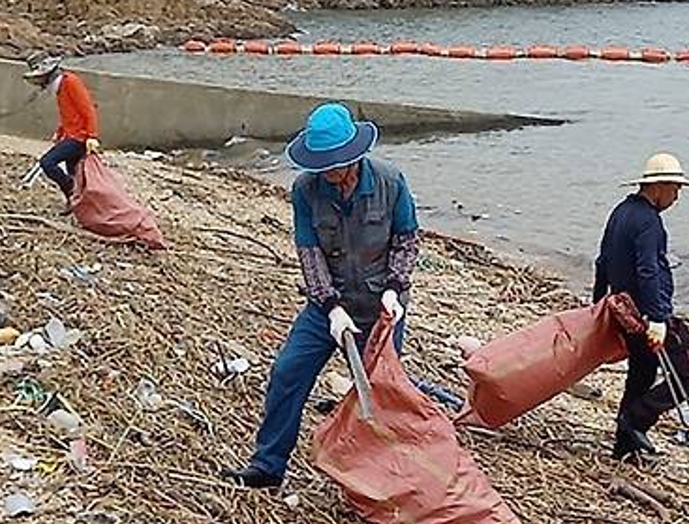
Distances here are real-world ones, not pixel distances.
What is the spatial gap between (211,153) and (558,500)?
48.0ft

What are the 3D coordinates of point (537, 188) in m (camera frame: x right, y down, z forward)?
(2.62, -0.99, 19.10)

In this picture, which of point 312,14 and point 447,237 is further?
point 312,14

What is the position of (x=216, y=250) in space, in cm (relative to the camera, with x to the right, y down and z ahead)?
(-101, -9, 1116)

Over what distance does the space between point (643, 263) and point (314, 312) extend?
181 cm

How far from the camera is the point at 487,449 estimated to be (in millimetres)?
6692

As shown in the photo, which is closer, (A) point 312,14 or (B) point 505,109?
(B) point 505,109

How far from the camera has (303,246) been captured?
5.33 metres

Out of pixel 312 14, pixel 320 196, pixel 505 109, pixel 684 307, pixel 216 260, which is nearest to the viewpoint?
pixel 320 196

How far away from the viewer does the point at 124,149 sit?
778 inches

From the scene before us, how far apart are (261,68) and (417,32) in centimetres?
1375

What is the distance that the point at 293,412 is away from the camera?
5408mm

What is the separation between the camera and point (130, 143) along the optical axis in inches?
782

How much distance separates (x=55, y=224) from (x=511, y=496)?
510cm

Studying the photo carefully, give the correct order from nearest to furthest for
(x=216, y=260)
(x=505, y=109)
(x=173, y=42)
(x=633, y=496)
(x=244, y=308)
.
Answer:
(x=633, y=496), (x=244, y=308), (x=216, y=260), (x=505, y=109), (x=173, y=42)

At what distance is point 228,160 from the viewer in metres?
19.8

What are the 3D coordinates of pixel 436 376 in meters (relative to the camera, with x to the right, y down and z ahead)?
(0.54, 0.67, 8.17)

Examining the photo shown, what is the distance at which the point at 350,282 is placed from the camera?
5338 millimetres

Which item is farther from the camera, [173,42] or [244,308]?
[173,42]

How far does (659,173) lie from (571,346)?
0.90m

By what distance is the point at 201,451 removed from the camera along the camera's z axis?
586 cm

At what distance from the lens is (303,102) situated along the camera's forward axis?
21107 millimetres

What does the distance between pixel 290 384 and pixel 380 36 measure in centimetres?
4067
